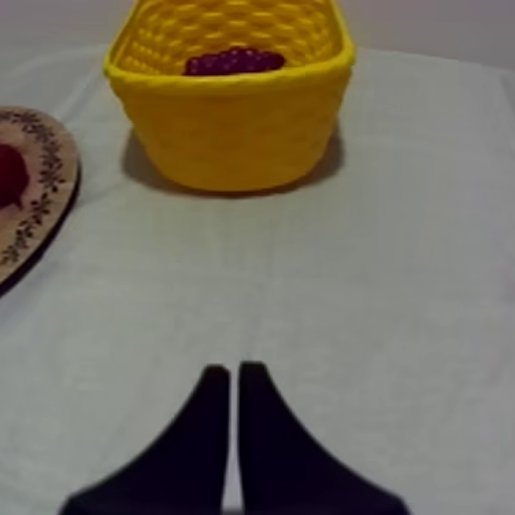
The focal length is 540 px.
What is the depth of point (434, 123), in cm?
47.5
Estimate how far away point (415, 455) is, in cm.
25.8
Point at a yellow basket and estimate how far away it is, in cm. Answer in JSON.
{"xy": [230, 122], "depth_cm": 34.3}
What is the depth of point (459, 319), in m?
0.319
